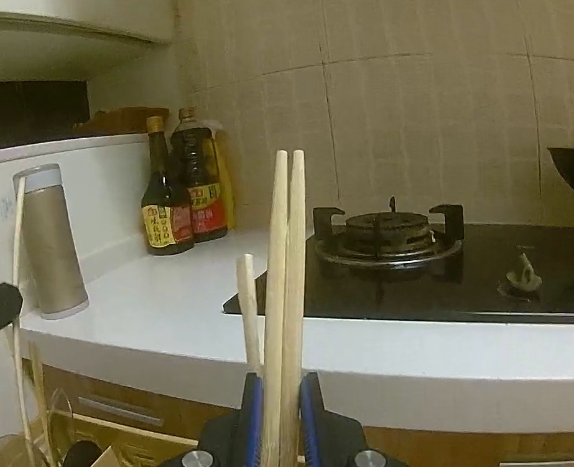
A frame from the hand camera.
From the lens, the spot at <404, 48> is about 28.3 in away.
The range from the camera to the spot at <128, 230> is 28.5 in.
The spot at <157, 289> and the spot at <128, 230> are 10.5 in apart.
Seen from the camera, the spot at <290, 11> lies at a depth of 30.8 in.
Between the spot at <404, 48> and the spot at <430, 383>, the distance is 27.9 in.
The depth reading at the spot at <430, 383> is 9.4 in.
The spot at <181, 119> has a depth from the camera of 30.9 in.
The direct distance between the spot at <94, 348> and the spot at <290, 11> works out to 31.2 in.
